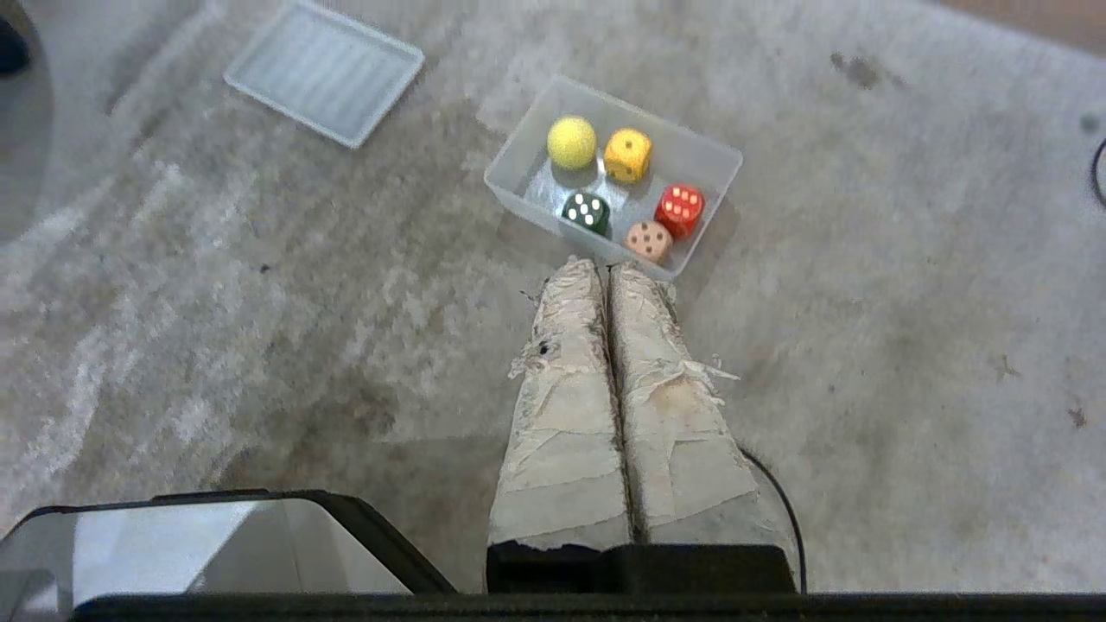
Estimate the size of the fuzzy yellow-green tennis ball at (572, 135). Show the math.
True span ≈ 6.5 cm
Edges: (572, 117), (572, 168)
Span in the image = 168 − 117 = 51 px
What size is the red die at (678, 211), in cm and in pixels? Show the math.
True span ≈ 5.9 cm
Edges: (670, 231), (689, 186)
Span in the image = √((689 − 670)² + (231 − 186)²) = 49 px
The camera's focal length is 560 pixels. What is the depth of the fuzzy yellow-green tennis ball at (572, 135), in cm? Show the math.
Depth = focal length × true span / span in the image = 560 × 6.5 / 51 = 71.4 cm
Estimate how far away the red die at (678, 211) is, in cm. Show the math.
Depth = focal length × true span / span in the image = 560 × 5.9 / 49 = 67.4 cm
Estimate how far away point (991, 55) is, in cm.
75.1
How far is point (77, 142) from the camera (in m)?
0.854
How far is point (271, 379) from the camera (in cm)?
70.9
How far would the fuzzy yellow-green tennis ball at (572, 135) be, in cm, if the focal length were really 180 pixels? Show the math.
Depth = focal length × true span / span in the image = 180 × 6.5 / 51 = 22.9 cm
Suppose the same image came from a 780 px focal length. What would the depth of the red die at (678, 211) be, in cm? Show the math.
Depth = focal length × true span / span in the image = 780 × 5.9 / 49 = 93.9 cm
